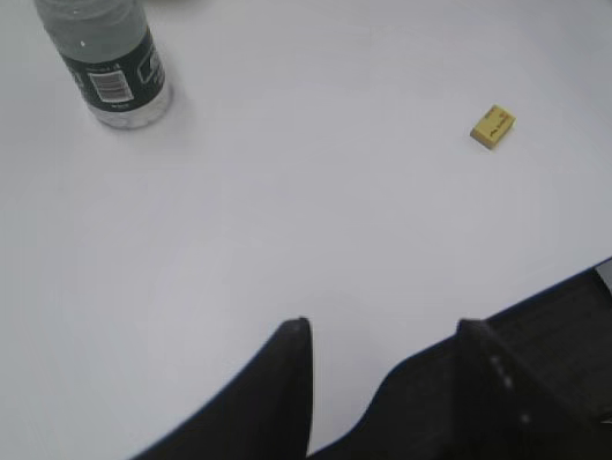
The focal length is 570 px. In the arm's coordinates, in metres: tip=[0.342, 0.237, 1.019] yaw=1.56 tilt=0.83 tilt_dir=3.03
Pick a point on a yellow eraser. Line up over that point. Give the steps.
Yellow eraser: pixel (497, 124)
Going straight down, the gripper lands at: (329, 443)
Error right in the picture ~ 0.123 m
Error up in the picture ~ 0.233 m
Picture right, in the arm's axes = (cos(yaw), sin(yaw)) = (cos(1.56), sin(1.56)) = (0.011, 1.000)
Picture up, in the arm's axes = (-sin(yaw), cos(yaw)) = (-1.000, 0.011)
Move = error right * picture right + error up * picture up = 0.123 * (0.011, 1.000) + 0.233 * (-1.000, 0.011) = (-0.232, 0.126) m
Goal = tip + move = (0.342, 0.237) + (-0.232, 0.126) = (0.110, 0.363) m
Distance to move = sqrt((-0.232)**2 + 0.126**2) = 0.264 m
Lined up already (within 0.02 m)? 0.264 >= 0.02, so no
